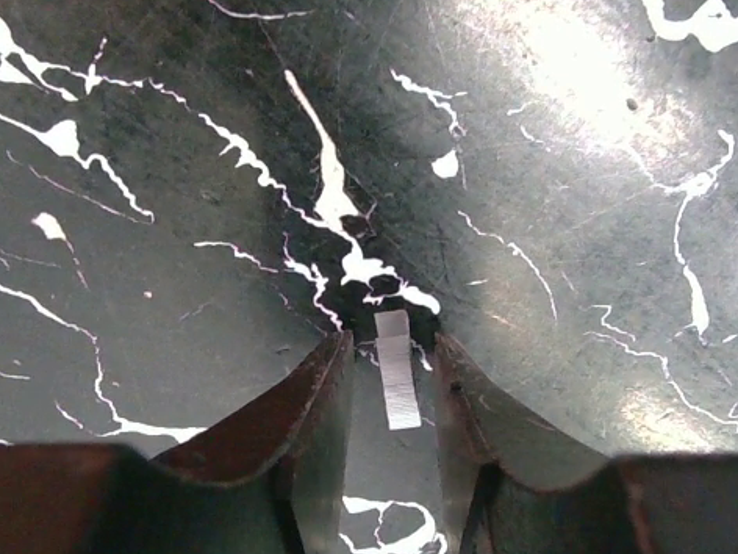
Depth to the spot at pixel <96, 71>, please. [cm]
Looking through the camera, the spot at pixel <96, 71> is about 12.7 cm away.
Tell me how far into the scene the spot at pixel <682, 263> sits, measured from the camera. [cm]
The distance from the camera to the spot at pixel <682, 263> is 14.3 cm.
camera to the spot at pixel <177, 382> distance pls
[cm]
The z-distance from the camera to the spot at pixel <177, 382> is 15.7 cm.
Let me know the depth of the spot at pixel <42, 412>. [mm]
From the viewpoint of this photo, the spot at pixel <42, 412> is 161 mm away.
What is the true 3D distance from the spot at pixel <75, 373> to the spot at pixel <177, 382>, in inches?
Measured point to point, the spot at pixel <75, 373> and the spot at pixel <177, 382> are 1.0 in apart.
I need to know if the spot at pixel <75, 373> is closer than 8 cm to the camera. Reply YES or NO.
NO
